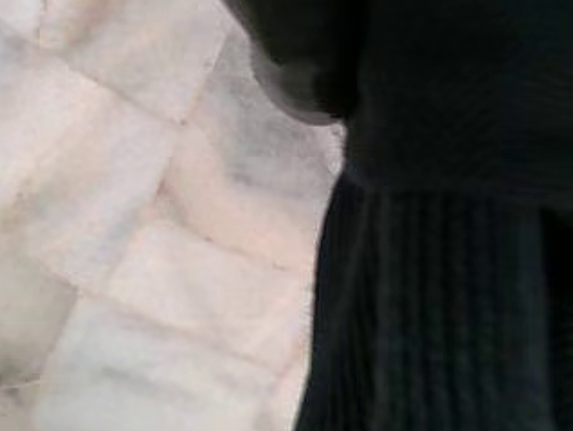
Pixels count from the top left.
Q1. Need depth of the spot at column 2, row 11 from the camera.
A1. About 842 mm.

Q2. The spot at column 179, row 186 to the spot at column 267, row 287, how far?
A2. The distance is about 165 mm.

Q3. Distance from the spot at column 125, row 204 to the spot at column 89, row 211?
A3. About 48 mm, straight-line.

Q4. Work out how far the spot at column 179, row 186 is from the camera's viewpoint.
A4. Maybe 881 mm.

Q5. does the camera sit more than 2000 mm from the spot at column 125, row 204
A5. No.

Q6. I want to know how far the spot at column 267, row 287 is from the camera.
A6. It's about 915 mm away.

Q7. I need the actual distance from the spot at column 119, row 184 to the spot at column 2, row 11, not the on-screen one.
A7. That's roughly 231 mm.

